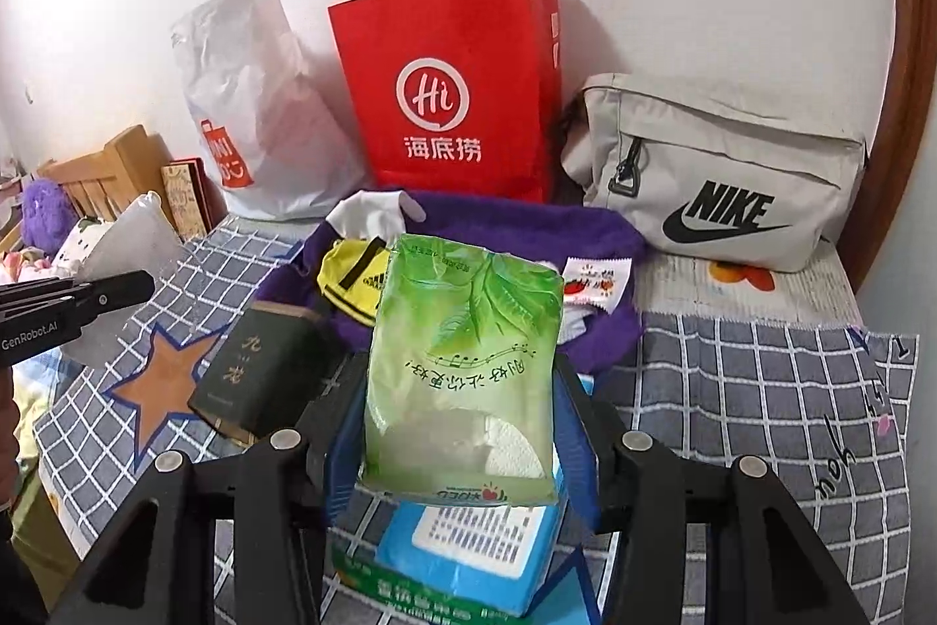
The wider of the white plastic bag @ (x=282, y=159) and the light green tissue pack in real life is the white plastic bag.
Horizontally in the image, the white plastic bag @ (x=282, y=159) is, relative to the red paper bag @ (x=451, y=69), to the left.
toward the white plastic bag @ (x=282, y=159), the camera-relative depth direction for the light green tissue pack: farther
Relative to the beige Nike bag @ (x=711, y=177), the light green tissue pack is on the left in the image.
The vertical direction in the picture that takes the light green tissue pack to the red paper bag @ (x=451, y=69) is up.
